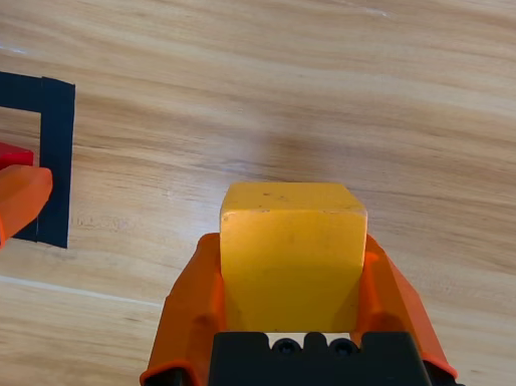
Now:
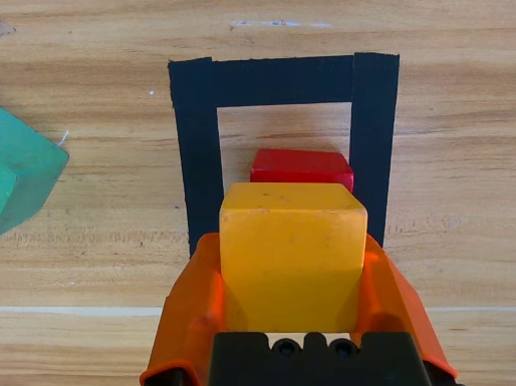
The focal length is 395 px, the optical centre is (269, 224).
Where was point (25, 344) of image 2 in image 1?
out of view
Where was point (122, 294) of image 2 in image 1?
out of view
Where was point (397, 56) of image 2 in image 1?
[73, 85]
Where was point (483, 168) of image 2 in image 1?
[142, 184]
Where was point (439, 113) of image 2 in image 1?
[106, 134]
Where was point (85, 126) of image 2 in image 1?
out of view
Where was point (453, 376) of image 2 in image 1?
on the gripper
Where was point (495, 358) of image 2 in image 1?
hidden
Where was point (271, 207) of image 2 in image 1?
moved
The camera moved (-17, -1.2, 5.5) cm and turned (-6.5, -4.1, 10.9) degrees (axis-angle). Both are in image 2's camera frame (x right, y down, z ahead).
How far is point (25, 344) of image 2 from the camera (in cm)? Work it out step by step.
Same point in image 1: out of view, so can't triangulate
Depth ≈ 24.1 cm
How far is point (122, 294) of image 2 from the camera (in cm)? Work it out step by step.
Same point in image 1: out of view, so can't triangulate
Depth ≈ 22.4 cm
